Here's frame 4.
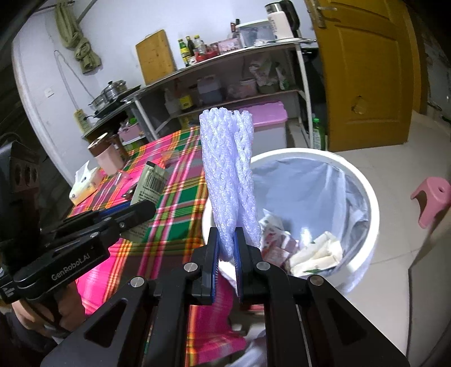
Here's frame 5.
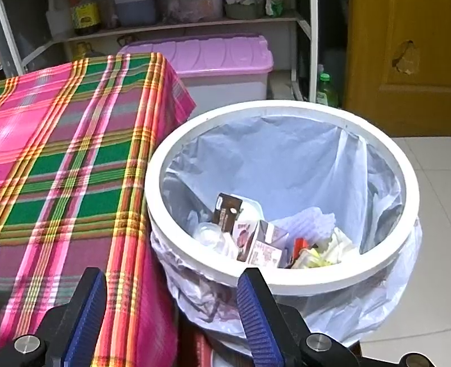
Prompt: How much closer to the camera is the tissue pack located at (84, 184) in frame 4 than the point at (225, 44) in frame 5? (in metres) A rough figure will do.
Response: 0.70

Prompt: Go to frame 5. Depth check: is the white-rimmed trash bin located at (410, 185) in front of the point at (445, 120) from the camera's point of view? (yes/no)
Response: Yes.

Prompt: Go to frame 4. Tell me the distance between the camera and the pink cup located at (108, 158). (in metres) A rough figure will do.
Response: 0.47

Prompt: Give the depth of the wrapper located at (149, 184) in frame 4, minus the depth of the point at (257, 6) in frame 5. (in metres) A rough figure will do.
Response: -0.99

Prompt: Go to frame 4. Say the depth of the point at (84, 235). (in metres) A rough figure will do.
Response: 0.09

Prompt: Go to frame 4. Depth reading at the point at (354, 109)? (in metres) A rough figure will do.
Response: 0.74

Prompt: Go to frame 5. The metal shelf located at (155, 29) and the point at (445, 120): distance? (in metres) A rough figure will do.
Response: 1.20

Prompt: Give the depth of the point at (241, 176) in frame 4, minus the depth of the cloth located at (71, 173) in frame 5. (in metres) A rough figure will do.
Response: -0.20

